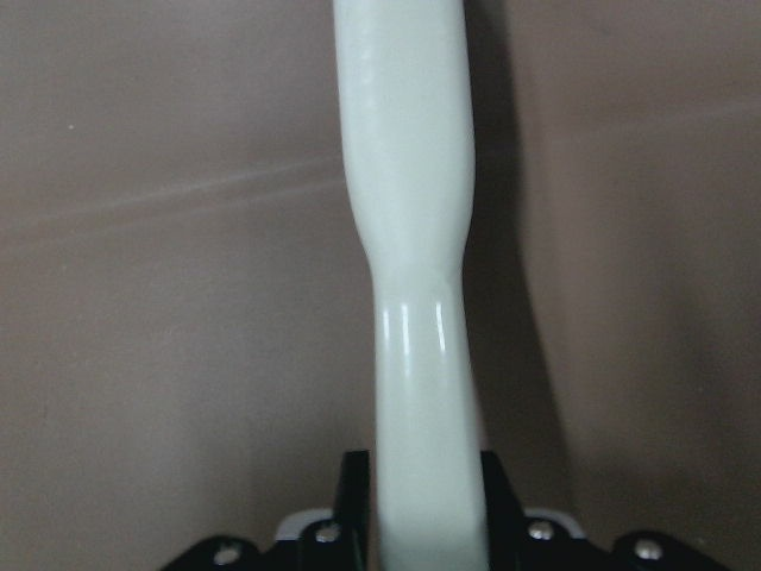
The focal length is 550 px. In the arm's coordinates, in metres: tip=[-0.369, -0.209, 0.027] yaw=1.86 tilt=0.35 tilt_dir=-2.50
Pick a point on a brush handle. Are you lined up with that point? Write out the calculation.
Brush handle: at (402, 54)
Going straight down, the gripper lands at: (426, 485)
Error right in the picture ≈ -0.001 m
Error up in the picture ≈ 0.122 m
Picture right, in the arm's axes = (cos(yaw), sin(yaw)) = (cos(1.86), sin(1.86)) = (-0.285, 0.958)
Picture up, in the arm's axes = (-sin(yaw), cos(yaw)) = (-0.958, -0.285)
Move = error right · picture right + error up · picture up = -0.001 · (-0.285, 0.958) + 0.122 · (-0.958, -0.285) = (-0.117, -0.036) m
Goal = tip + move = (-0.369, -0.209) + (-0.117, -0.036) = (-0.486, -0.245) m
Length of the move = √((-0.117)² + (-0.036)²) = 0.122 m
Lined up (within 0.02 m)? 0.122 ≥ 0.02, so no
